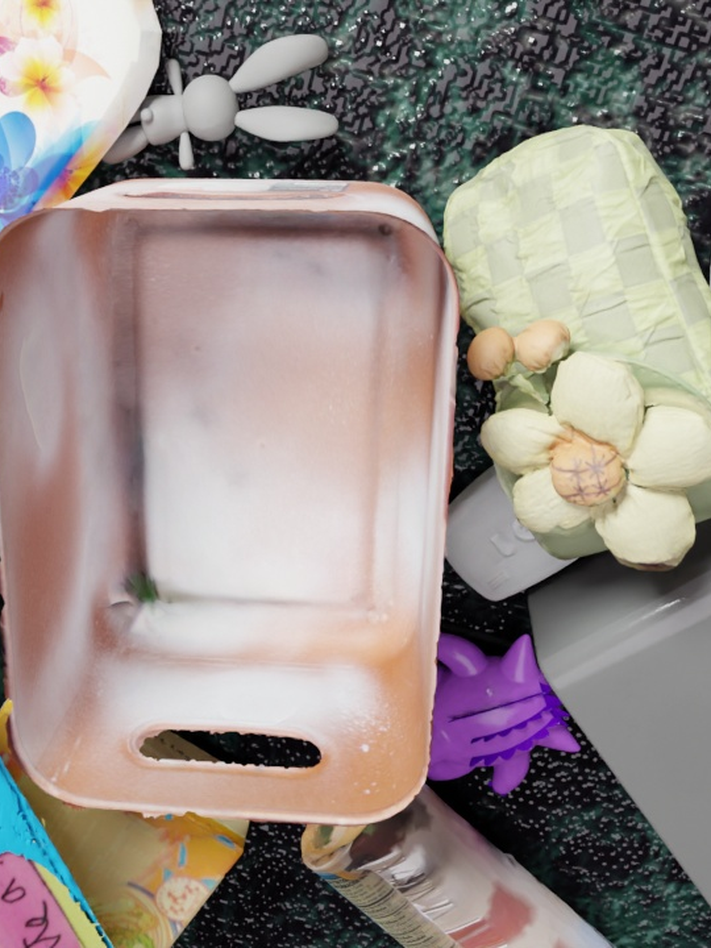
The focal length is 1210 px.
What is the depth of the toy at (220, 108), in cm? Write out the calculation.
Opposite edges: (102, 160), (332, 114)
Real size ≈ 10.6 cm
Size in pixels = √((332 - 102)² + (160 - 114)²) = 235 px
Distance = focal length · real size / size in pixels = 1210 · 10.6 / 235 = 54.6 cm
